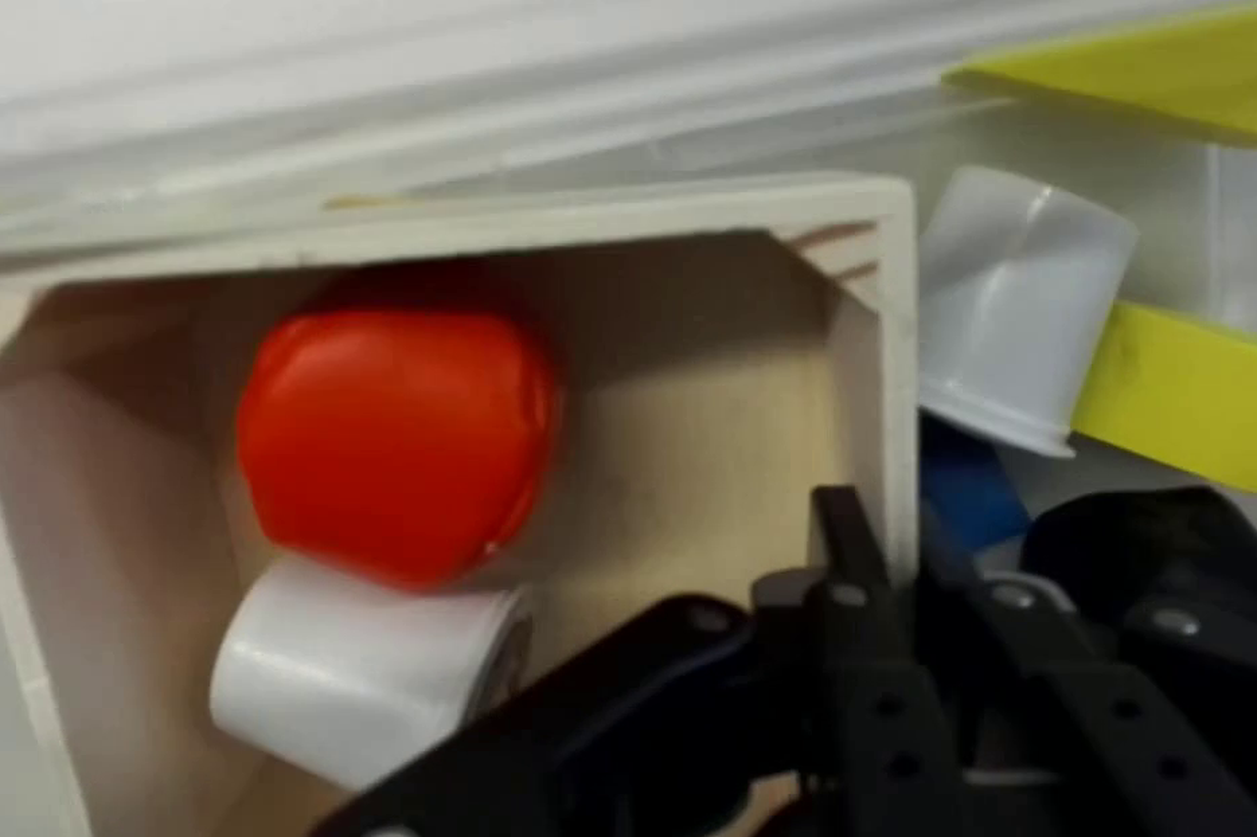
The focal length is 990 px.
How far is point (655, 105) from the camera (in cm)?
20.7
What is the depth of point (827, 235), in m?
0.14
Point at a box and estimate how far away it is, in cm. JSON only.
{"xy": [715, 293], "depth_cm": 19.0}
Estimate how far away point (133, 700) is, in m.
0.17
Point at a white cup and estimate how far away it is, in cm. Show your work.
Pixel: (1026, 249)
Opposite edges: (973, 430), (1045, 185)
Span in the image = √((1045 − 973)² + (430 − 185)²) = 255 px
Real span ≈ 4.6 cm
Distance from the camera = focal length × real span / span in the image = 990 × 4.6 / 255 = 17.9 cm
